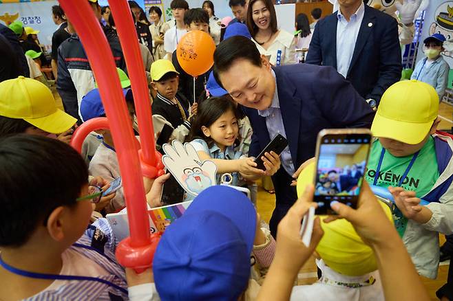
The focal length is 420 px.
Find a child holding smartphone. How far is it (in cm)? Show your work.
Location: (224, 140)
Endpoints: (198, 107), (257, 178)
Size in the image = √((257 − 198)² + (178 − 107)²) = 92 px
True size ≈ 38.9 cm
Depth = focal length × true size / size in the image = 420 × 38.9 / 92 = 177.6 cm
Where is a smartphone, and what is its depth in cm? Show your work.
Location: (340, 166)
Endpoints: (328, 214), (350, 128)
Size in the image = √((350 − 328)² + (214 − 128)²) = 89 px
True size ≈ 17.1 cm
Depth = focal length × true size / size in the image = 420 × 17.1 / 89 = 80.7 cm
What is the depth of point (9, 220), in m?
0.865
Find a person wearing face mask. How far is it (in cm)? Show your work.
Location: (433, 65)
Endpoints: (433, 34), (439, 100)
Size in the image = √((439 − 433)² + (100 − 34)²) = 66 px
True size ≈ 55.7 cm
Depth = focal length × true size / size in the image = 420 × 55.7 / 66 = 354.5 cm
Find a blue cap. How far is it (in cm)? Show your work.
Location: (96, 104)
Endpoints: (80, 110), (131, 89)
Size in the image = √((131 − 80)² + (110 − 89)²) = 55 px
True size ≈ 21.8 cm
Depth = focal length × true size / size in the image = 420 × 21.8 / 55 = 166.5 cm
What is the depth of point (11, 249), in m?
0.915
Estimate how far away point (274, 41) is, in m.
2.578
